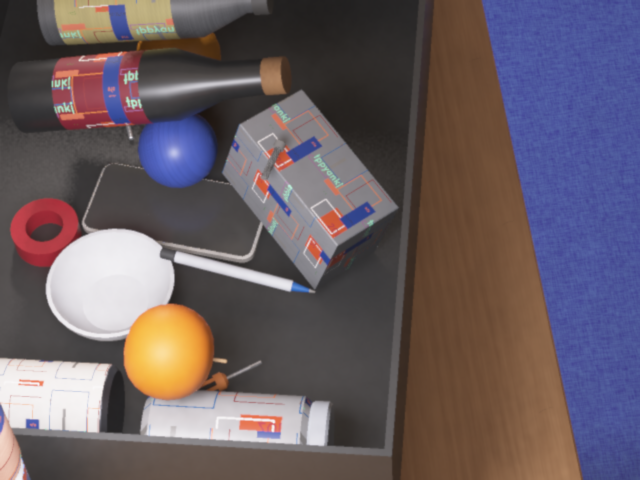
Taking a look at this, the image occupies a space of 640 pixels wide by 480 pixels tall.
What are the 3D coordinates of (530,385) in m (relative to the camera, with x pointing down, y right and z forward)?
(0.115, 0.166, 1.382)

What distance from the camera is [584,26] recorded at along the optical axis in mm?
2490

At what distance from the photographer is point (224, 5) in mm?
1445

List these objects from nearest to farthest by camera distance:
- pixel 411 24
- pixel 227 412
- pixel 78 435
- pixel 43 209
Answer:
1. pixel 78 435
2. pixel 227 412
3. pixel 43 209
4. pixel 411 24

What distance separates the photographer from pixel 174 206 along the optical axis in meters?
1.481

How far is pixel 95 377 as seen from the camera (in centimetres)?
131.8

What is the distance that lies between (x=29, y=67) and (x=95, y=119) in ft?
0.237

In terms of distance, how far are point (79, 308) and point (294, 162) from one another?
21.8cm

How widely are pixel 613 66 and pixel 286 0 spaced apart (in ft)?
3.092

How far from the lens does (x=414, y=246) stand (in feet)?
4.602

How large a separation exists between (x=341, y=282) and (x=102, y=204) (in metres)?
0.218

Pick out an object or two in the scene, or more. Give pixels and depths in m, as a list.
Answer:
- phone [175, 213]: 1.477 m
- pen [232, 270]: 1.408 m

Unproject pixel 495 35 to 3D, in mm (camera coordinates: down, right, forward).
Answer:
(-291, 250, 2488)

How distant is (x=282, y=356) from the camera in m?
1.404

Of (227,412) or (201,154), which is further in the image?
(201,154)

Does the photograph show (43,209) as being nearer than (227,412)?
No

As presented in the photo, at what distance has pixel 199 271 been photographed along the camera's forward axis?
145.3 centimetres

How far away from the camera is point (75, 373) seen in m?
1.322
